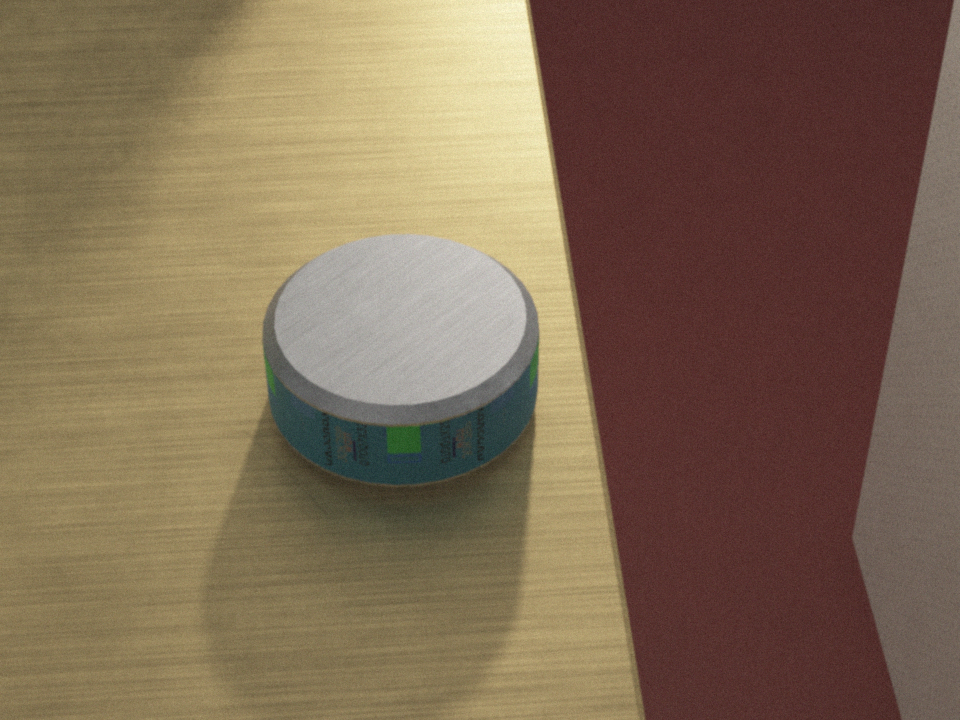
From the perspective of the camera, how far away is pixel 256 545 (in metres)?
0.595

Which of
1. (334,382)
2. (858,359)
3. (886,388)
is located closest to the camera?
(334,382)

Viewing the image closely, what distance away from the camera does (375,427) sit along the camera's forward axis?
1.932 ft

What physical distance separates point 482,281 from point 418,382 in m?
0.049

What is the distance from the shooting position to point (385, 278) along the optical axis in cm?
62.7

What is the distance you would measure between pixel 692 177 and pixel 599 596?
4.857 feet

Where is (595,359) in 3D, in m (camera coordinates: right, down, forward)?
(0.106, 0.000, 1.838)

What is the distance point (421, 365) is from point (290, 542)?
65 millimetres

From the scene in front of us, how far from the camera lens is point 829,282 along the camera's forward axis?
1913 mm

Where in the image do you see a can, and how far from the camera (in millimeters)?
[401, 360], 601 millimeters

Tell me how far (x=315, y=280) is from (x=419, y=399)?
6.2 centimetres

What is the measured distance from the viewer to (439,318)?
61.4cm

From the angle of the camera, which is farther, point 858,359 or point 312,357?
point 858,359

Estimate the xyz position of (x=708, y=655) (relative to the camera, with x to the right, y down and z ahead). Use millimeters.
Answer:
(181, 234, 1594)

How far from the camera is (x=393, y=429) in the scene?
1.931ft

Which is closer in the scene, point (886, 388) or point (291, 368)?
point (291, 368)

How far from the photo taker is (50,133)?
0.738 meters

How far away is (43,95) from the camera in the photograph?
755 mm
